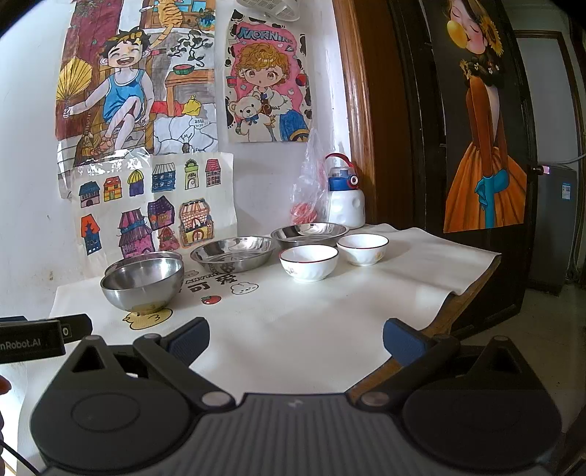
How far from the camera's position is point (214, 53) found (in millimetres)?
490

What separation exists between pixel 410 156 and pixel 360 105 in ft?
0.821

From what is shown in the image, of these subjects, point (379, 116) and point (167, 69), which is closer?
point (167, 69)

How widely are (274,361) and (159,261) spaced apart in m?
0.238

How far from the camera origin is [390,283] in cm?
35.0

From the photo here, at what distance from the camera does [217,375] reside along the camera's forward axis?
21.3 centimetres

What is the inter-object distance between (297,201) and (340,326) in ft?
1.477

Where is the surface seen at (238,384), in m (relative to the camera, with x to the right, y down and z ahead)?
(-0.048, 0.107, 0.202)

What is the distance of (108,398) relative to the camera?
0.045m

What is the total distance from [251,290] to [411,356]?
0.304 m

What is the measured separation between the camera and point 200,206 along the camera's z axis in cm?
57.0

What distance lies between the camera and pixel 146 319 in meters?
0.304

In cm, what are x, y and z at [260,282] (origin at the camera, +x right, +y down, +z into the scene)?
(-5.3, 4.2, 40.1)

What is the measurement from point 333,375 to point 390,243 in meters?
0.372

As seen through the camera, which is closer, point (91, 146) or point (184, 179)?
point (91, 146)

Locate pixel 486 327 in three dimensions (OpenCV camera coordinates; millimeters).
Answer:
(977, 376, 1101)

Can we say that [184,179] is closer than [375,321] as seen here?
No

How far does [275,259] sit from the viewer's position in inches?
19.47

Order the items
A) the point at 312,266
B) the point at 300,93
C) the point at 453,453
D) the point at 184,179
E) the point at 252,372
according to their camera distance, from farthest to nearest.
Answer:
the point at 300,93 → the point at 184,179 → the point at 312,266 → the point at 252,372 → the point at 453,453

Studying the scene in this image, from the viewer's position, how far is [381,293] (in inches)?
12.95

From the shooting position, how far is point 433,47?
2.185ft

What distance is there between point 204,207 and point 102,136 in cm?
28.5

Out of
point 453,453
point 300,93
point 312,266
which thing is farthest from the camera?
point 300,93
